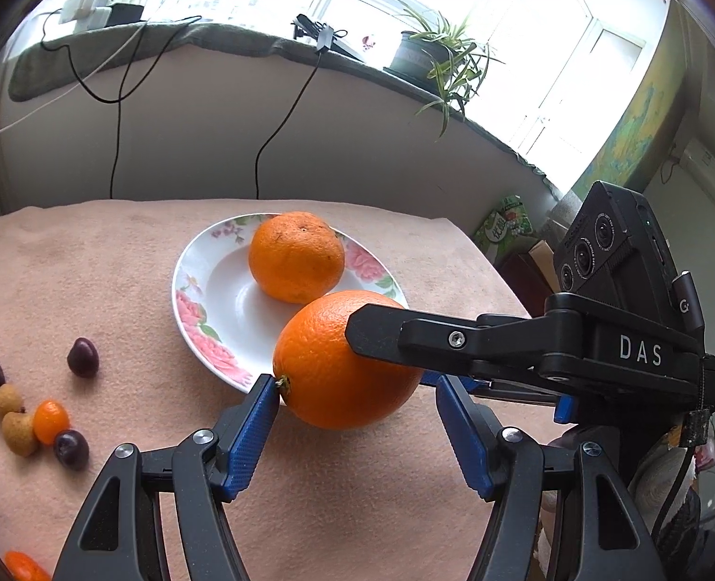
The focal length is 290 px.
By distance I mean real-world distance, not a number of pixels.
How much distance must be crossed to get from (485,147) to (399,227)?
39.8 cm

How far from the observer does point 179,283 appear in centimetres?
16.2

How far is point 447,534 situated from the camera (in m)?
0.136

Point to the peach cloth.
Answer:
(103, 252)

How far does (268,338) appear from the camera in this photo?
0.196 meters

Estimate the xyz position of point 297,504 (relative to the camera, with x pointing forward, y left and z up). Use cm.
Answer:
(12.6, 3.3, -11.6)

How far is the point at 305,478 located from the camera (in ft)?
0.453

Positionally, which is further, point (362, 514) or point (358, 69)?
point (358, 69)

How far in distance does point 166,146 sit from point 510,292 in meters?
0.555

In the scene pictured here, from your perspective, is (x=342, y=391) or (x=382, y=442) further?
(x=382, y=442)

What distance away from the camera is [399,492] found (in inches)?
5.94

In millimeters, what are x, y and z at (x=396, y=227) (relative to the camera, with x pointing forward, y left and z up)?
(397, -55, 88)

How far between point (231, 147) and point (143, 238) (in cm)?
22.3

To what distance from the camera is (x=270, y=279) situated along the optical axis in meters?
0.192

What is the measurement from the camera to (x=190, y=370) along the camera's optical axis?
15.8 cm

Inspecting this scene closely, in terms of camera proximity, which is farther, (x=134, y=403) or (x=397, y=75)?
(x=397, y=75)

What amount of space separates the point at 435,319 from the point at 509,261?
0.838 metres

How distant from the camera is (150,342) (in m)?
0.155
